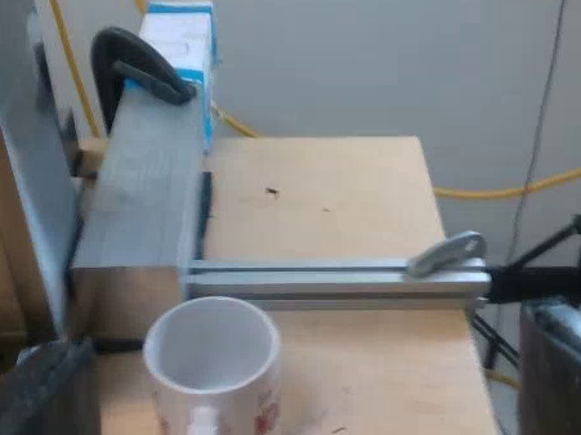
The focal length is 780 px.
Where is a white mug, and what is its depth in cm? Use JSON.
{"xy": [213, 349], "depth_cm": 51.2}
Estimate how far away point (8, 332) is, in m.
0.528
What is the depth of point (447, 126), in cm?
144.0
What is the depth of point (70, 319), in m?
0.549
